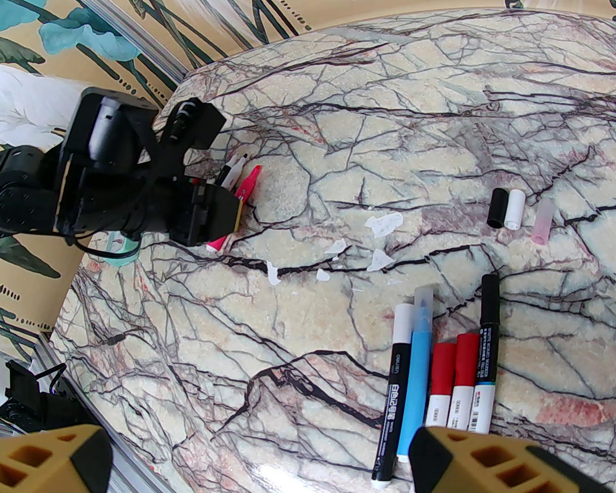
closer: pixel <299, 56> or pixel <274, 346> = Pixel <274, 346>
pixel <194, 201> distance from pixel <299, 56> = 36cm
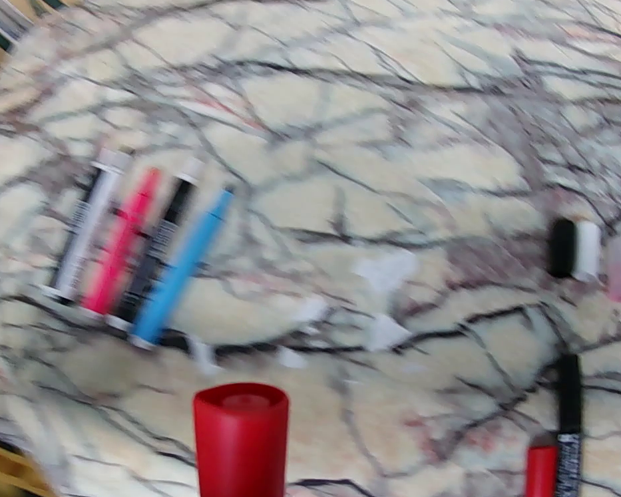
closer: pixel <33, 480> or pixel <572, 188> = Pixel <33, 480>
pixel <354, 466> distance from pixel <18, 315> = 31cm
